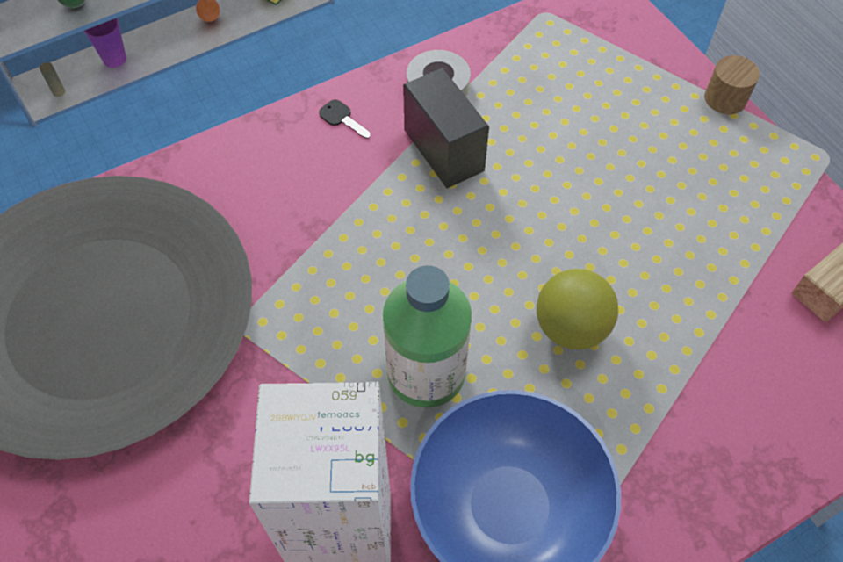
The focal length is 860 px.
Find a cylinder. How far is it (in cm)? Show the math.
Pixel: (731, 84)
Opposite edges: (719, 111), (744, 57)
Span in pixels = √((744 - 719)² + (111 - 57)²) = 60 px
True span ≈ 5.6 cm
Distance = focal length · true span / span in pixels = 860 · 5.6 / 60 = 80.3 cm
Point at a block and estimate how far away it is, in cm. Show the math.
Pixel: (445, 127)
Opposite edges: (412, 81), (479, 173)
Span in pixels = √((479 - 412)² + (173 - 81)²) = 114 px
True span ≈ 10.5 cm
Distance = focal length · true span / span in pixels = 860 · 10.5 / 114 = 79.2 cm
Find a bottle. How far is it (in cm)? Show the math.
Pixel: (427, 338)
Opposite edges: (384, 336), (469, 336)
Span in pixels = 469 - 384 = 85 px
True span ≈ 6.1 cm
Distance = focal length · true span / span in pixels = 860 · 6.1 / 85 = 61.7 cm
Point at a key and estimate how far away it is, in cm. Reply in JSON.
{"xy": [341, 116], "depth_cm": 85.0}
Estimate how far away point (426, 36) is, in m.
2.197
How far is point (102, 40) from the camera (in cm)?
203.4
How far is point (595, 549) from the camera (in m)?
0.605
